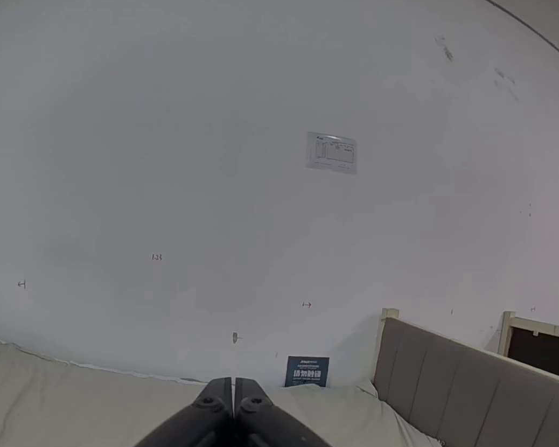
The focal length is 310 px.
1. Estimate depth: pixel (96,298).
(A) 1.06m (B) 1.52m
A
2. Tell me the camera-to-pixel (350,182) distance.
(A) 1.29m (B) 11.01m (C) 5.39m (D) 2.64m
A
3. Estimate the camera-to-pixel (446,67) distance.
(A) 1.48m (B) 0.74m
A
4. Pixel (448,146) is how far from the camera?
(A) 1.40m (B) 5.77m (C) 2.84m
A
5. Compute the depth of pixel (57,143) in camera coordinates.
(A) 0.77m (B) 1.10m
B
